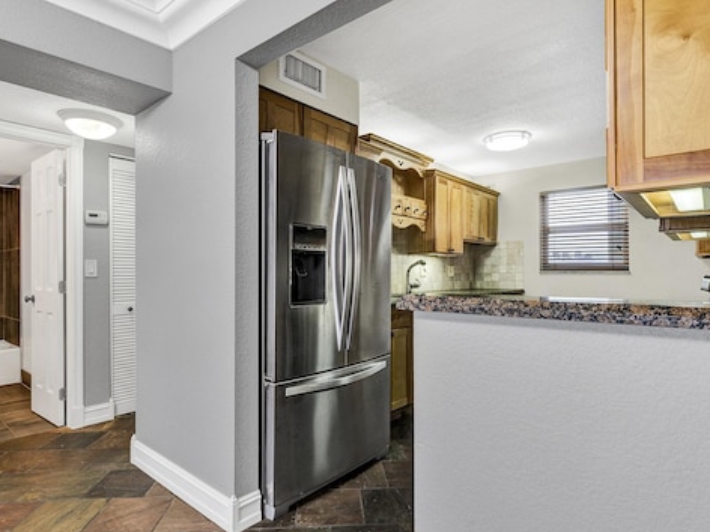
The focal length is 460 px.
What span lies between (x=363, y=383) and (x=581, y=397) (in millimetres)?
1750

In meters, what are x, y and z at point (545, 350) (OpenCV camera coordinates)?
(0.49, 0.22, 1.17)

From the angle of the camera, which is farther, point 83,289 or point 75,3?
point 83,289

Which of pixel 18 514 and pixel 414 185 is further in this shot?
pixel 414 185

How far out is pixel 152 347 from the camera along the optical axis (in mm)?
2685

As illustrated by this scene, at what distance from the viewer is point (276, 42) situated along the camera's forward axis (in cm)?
199

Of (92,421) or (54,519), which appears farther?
(92,421)

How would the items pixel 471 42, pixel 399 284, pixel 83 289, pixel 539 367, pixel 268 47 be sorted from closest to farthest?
pixel 539 367, pixel 268 47, pixel 471 42, pixel 83 289, pixel 399 284

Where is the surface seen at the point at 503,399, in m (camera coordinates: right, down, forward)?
(0.40, 0.36, 1.24)

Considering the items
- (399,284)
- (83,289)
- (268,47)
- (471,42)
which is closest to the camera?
(268,47)

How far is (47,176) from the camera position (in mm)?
3809

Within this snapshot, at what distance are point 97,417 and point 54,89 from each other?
8.17 ft

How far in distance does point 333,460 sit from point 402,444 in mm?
900

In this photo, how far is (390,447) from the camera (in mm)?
3200

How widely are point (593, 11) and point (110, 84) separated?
2.42 meters

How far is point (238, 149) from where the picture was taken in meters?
2.14

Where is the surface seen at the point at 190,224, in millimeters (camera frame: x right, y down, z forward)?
(-847, -212, 2394)

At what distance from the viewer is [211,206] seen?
225 centimetres

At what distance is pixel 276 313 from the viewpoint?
87.6 inches

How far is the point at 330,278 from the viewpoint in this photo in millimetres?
2483

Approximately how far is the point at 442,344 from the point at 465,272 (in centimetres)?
443

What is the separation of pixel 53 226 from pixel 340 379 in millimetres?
2732

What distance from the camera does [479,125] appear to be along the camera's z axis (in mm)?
3966
